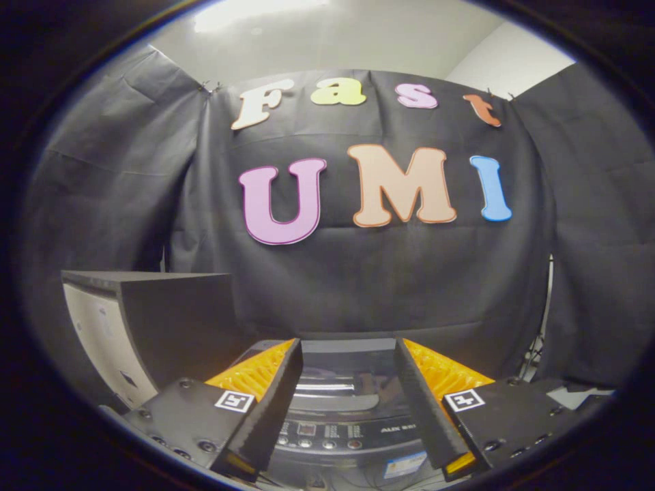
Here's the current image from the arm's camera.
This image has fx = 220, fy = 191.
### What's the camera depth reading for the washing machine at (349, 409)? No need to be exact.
248 millimeters or so.

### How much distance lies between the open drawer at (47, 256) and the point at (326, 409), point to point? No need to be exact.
I can't see the open drawer here.

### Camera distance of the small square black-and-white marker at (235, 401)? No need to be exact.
It's 58 millimeters away.

